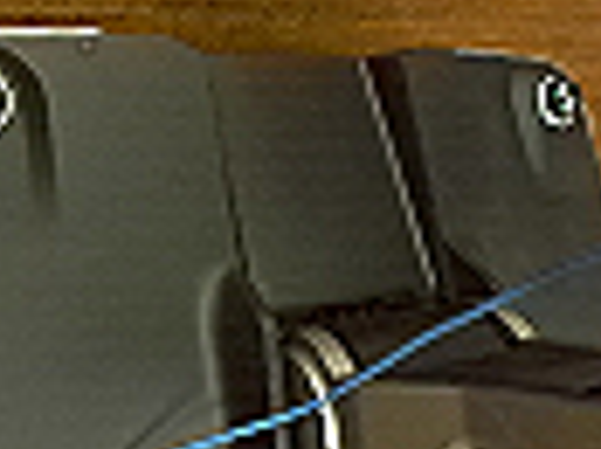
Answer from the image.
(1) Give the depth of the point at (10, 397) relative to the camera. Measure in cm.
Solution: about 39.3 centimetres
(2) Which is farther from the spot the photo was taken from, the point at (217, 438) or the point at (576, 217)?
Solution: the point at (576, 217)
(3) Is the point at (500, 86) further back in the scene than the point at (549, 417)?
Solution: yes
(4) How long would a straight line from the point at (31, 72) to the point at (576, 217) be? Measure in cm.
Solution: about 51.7 centimetres
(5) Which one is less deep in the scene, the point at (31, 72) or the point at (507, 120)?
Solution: the point at (31, 72)
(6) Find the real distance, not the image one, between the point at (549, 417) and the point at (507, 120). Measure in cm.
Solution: about 41.4 centimetres
